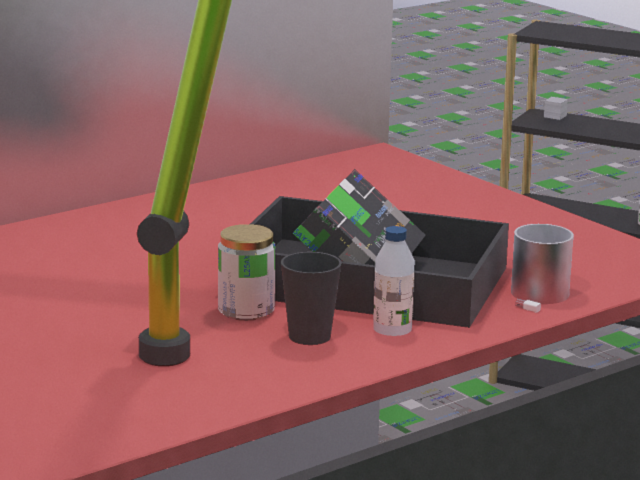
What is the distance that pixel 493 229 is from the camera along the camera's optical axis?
9.333 feet

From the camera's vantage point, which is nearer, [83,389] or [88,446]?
[88,446]

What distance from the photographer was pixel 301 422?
238.6cm

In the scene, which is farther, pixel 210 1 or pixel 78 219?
pixel 78 219

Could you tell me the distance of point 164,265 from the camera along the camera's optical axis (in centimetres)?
244.6

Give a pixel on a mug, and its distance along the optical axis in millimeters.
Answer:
[542, 263], 2703 millimeters

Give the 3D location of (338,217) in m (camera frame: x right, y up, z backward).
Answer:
(0.028, 0.034, -2.702)

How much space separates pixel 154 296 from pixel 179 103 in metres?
0.277

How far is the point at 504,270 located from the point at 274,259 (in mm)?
416

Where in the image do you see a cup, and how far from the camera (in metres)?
(310, 295), 2.527 metres

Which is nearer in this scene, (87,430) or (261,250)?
(87,430)

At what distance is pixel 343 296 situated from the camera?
2678 millimetres

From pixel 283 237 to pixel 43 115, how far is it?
448 millimetres

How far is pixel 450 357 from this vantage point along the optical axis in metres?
2.533

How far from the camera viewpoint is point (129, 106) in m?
3.099

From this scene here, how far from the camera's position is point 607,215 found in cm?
442.7

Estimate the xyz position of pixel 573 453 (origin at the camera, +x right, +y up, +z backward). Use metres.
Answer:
(0.307, -0.259, -2.196)

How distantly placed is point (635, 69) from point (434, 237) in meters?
4.890

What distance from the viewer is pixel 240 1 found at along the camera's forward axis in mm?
3182
